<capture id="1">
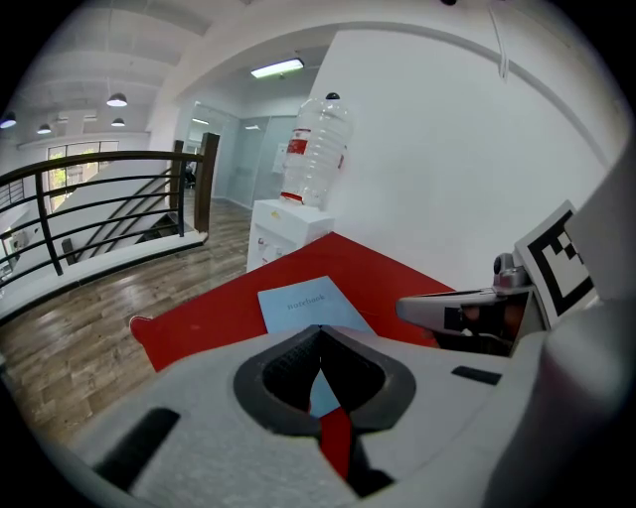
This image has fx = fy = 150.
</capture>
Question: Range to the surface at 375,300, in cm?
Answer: roughly 35.3 centimetres

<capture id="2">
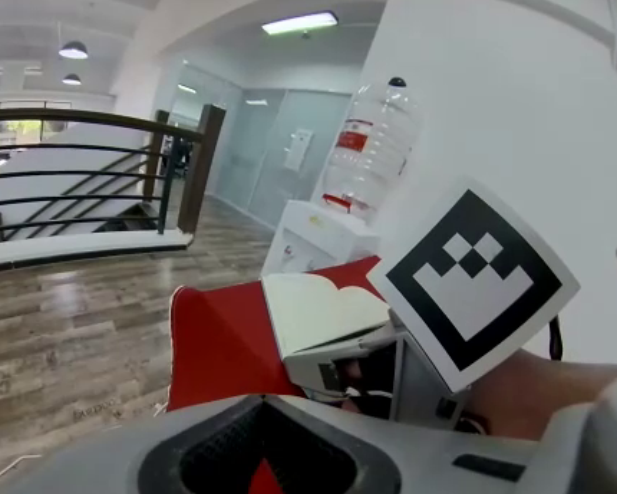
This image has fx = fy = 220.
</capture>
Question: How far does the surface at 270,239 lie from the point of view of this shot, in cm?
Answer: roughly 324.8 centimetres

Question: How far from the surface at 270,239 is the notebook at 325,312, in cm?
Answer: roughly 301.7 centimetres

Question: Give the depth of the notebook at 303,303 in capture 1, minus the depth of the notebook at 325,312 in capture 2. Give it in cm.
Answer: -4.1 centimetres

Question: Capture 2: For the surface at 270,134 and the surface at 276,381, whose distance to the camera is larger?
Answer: the surface at 270,134

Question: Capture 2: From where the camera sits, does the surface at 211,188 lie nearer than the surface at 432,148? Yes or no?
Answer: no

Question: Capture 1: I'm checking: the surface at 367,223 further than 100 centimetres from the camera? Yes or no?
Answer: no

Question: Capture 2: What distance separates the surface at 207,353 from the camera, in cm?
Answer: roughly 22.0 centimetres

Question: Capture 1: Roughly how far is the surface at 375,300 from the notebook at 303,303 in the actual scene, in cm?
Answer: roughly 19.7 centimetres

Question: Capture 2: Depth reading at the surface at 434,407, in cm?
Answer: roughly 7.2 centimetres

